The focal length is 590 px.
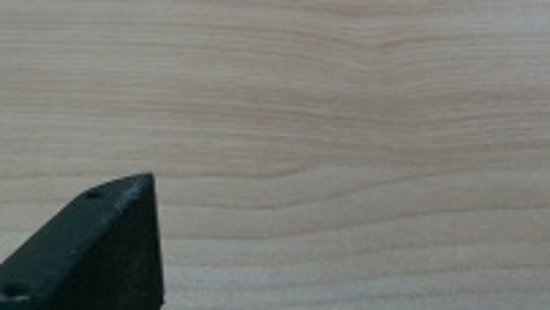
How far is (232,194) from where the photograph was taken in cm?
15.7

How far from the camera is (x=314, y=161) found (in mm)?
160

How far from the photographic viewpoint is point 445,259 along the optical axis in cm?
13.7

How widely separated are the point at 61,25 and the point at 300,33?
0.08 metres

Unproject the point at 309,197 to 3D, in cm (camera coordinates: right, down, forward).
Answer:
(0.9, 1.1, 15.3)

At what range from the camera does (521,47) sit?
17.8 cm

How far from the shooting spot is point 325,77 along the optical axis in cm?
17.9

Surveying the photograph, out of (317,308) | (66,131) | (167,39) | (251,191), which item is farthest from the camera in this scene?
(167,39)

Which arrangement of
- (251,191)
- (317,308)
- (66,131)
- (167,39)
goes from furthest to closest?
(167,39), (66,131), (251,191), (317,308)

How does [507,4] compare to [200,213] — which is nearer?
[200,213]

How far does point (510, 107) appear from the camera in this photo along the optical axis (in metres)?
0.16

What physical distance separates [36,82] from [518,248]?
14.9 cm

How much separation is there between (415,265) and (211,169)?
60 millimetres

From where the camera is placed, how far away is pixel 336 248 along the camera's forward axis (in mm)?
143

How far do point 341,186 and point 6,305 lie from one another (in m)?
0.10

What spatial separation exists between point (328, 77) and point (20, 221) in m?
0.09

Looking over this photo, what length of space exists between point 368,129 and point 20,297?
116 millimetres

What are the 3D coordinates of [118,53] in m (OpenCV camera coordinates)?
(-0.049, -0.033, 0.196)

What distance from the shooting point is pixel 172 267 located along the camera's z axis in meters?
0.14

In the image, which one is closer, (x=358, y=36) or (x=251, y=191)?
(x=251, y=191)

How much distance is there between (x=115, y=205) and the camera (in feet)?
0.28

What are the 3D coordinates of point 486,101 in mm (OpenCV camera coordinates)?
(61, -15, 166)
